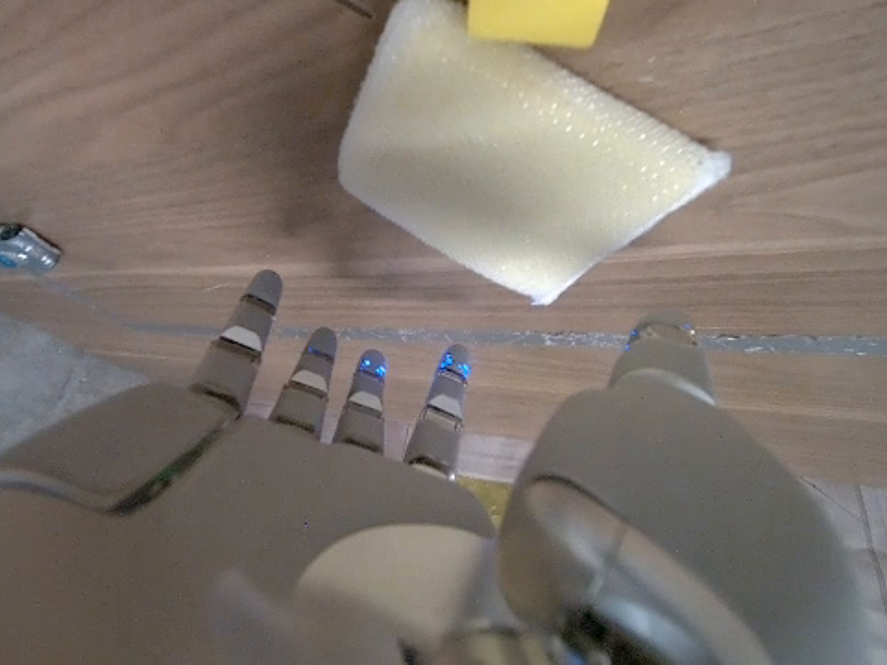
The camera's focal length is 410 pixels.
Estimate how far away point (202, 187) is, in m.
0.197
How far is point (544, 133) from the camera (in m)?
0.119
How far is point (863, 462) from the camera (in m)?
0.316
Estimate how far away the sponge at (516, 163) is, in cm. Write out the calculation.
Actual size ~ 10.0 cm
Edges: (367, 73), (638, 236)
Size in pixels = sqrt((638 - 367)**2 + (236 - 73)**2) = 316 px
Depth = focal length * actual size / size in pixels = 410 * 10.0 / 316 = 13.0 cm
